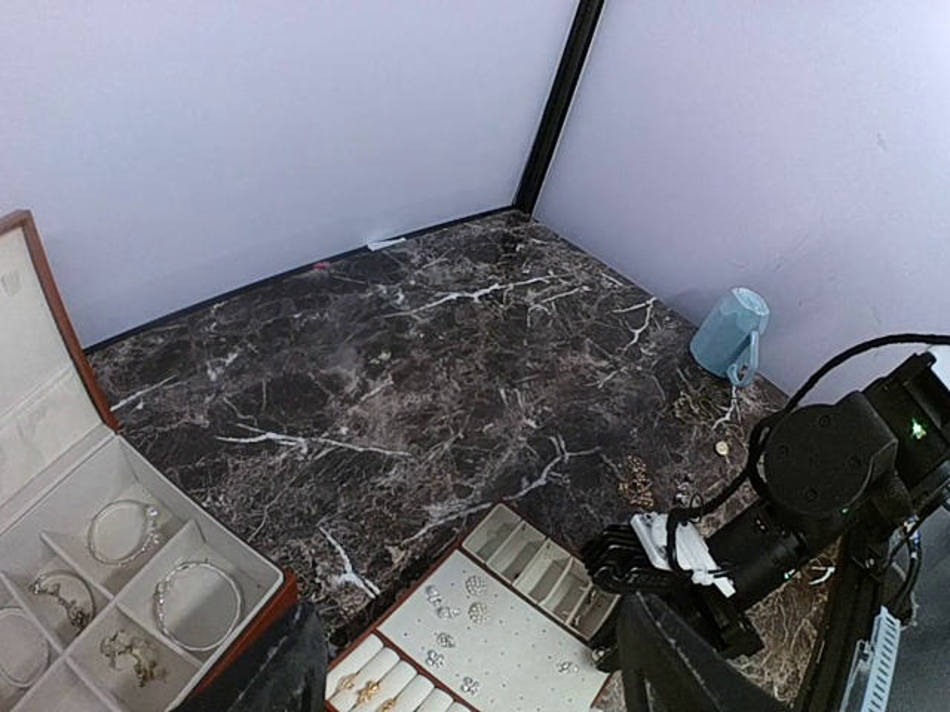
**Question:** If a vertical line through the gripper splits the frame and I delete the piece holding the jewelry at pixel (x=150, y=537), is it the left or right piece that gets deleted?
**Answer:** left

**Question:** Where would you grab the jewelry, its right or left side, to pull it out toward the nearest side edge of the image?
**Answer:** left

